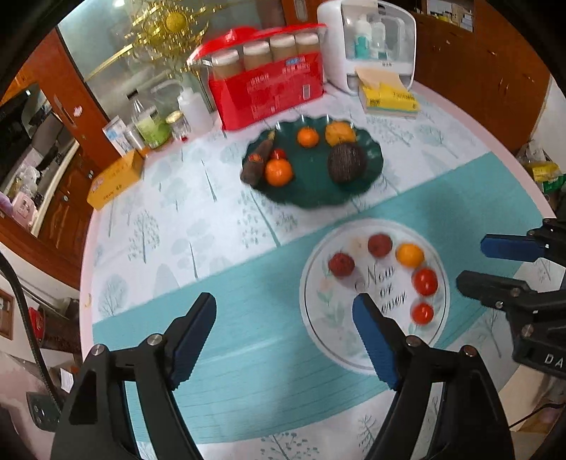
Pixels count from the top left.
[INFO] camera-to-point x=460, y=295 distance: 0.21 m
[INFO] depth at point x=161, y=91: 0.39 m
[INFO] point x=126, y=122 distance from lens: 0.45 m
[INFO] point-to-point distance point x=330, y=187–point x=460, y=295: 0.25 m
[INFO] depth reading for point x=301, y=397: 0.20 m
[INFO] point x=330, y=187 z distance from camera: 0.32 m
